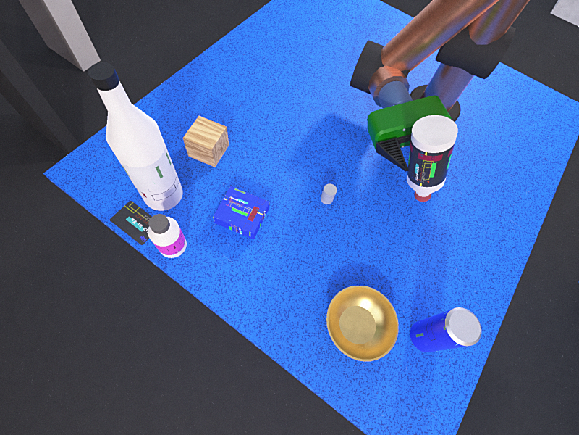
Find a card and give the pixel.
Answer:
[133, 222]

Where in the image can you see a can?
(446,330)

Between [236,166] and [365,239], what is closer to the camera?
[365,239]

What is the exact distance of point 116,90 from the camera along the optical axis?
428 millimetres

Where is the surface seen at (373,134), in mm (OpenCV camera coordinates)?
(152, -151, 621)

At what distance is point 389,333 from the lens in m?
0.581

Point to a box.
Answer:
(242,212)

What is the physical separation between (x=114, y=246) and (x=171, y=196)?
0.940m

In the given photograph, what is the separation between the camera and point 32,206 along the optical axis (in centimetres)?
146.0

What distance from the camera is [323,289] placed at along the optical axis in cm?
62.6

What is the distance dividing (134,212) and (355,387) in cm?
51.0

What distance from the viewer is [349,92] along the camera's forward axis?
2.770 feet

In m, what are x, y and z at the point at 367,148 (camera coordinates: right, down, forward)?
(0.177, -0.155, 0.773)

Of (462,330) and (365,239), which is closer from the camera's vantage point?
(462,330)

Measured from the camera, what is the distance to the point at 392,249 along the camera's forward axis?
2.205ft

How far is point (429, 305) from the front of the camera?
2.067 ft

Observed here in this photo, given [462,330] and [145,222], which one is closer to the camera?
[462,330]

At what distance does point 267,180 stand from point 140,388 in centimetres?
96.8

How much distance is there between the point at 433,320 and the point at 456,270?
0.180 metres

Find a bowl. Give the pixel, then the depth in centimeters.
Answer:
(362, 323), 60.2 centimeters

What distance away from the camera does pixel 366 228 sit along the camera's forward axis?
27.04 inches
